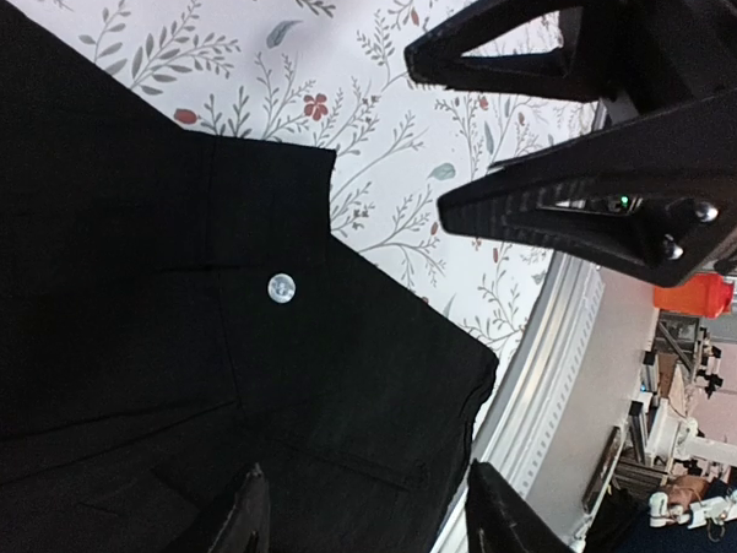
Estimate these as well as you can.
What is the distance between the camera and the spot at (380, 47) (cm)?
20.4
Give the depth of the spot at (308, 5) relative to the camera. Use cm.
17.2
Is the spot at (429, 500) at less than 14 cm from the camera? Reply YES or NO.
NO.
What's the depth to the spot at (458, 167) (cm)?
25.2
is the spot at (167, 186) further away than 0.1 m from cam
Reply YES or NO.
YES.
